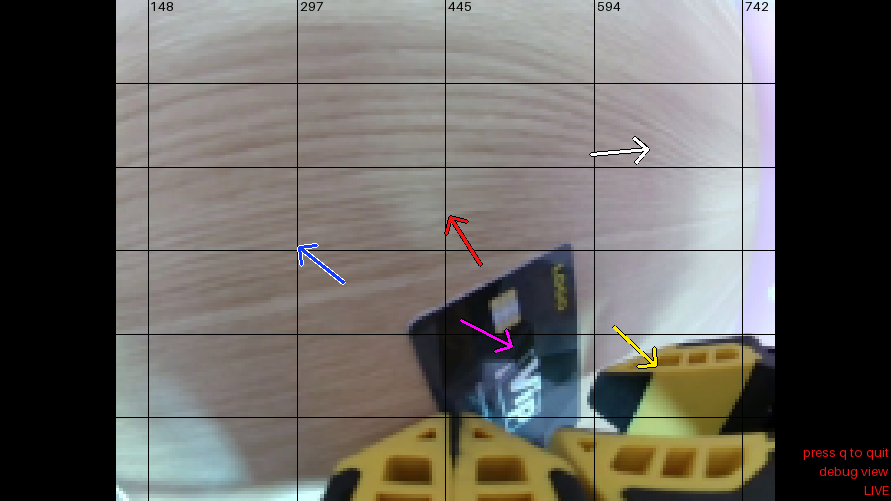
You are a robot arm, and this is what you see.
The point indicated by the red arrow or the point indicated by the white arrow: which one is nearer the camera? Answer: The point indicated by the red arrow.
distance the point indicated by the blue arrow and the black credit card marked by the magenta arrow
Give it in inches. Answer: 2.5 inches.
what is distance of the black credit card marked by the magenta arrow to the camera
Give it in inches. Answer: 3.7 inches.
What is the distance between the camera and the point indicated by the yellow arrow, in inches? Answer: 4.0 inches.
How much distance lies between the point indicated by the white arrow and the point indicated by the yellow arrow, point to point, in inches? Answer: 3.1 inches.
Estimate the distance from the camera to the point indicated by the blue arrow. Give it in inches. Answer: 2.5 inches.
